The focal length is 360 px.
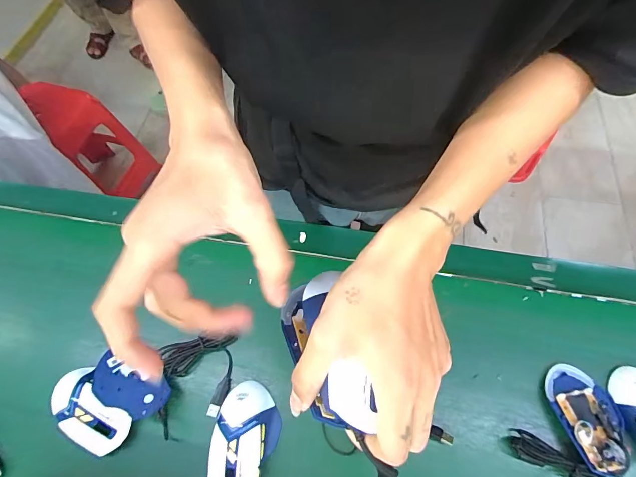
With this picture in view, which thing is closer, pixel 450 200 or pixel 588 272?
pixel 450 200

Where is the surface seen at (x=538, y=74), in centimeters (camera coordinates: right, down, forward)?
(14.9, -11.0, 24.0)

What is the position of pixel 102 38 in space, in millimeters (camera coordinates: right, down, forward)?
(-1122, -1040, 1849)

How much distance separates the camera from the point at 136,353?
0.183m

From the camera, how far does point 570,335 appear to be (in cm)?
46.7

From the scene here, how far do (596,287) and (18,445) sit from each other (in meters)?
0.793

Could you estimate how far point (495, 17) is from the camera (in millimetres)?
191

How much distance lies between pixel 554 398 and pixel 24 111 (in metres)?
1.284

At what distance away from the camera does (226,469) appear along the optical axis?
391 mm

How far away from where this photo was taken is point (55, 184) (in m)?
1.121

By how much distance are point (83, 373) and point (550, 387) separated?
582 mm

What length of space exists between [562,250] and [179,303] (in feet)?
4.685

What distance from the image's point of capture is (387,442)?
20.3cm

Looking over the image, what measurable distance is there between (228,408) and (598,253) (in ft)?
4.559

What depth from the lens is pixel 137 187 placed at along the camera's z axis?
1313 mm

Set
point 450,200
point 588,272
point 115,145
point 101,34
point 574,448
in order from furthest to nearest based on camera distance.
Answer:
point 101,34 > point 115,145 > point 588,272 > point 574,448 > point 450,200

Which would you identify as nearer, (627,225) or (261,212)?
(261,212)

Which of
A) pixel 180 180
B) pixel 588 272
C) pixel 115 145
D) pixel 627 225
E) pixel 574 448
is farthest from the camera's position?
pixel 115 145

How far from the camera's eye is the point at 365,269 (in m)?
0.217

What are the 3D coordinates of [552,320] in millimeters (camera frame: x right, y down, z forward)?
(314, 111, 476)

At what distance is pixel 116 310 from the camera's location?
179mm

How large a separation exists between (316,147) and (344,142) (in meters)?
0.038

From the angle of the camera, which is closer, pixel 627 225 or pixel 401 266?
pixel 401 266
